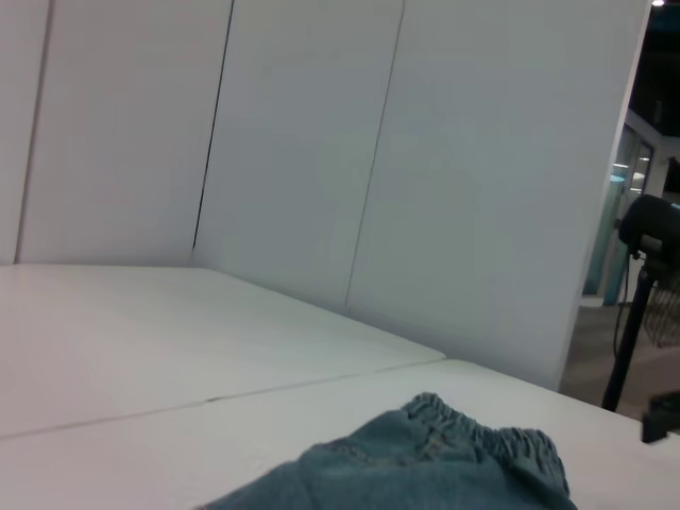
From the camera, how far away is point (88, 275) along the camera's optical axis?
1062 millimetres

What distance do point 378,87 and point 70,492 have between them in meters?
0.879

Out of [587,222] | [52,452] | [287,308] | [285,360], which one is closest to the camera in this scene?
[52,452]

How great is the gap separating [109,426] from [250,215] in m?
0.804

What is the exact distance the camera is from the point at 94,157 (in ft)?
3.632

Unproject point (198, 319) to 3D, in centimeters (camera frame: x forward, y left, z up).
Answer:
(90.8, 18.9, -8.6)

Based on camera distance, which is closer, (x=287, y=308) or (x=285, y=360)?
(x=285, y=360)

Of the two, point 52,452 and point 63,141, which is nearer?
point 52,452

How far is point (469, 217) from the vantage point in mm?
1023

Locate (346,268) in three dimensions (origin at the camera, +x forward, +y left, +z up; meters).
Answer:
(1.166, -0.025, -0.018)

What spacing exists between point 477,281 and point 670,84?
378.6cm

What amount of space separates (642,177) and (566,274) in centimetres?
357.9

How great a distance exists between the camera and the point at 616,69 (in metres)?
0.896

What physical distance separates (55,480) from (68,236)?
762 mm

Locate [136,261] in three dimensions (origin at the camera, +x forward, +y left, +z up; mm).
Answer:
(1223, 369, -7)

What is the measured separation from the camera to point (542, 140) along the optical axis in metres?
0.956

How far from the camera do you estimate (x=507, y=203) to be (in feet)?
3.238

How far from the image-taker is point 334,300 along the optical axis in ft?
3.880

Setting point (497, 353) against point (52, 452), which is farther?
point (497, 353)

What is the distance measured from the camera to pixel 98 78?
3.542 ft

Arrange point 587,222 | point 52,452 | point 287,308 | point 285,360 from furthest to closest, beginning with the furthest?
point 287,308 > point 587,222 > point 285,360 > point 52,452

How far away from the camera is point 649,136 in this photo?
4.056 m

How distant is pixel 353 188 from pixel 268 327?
1.138 feet
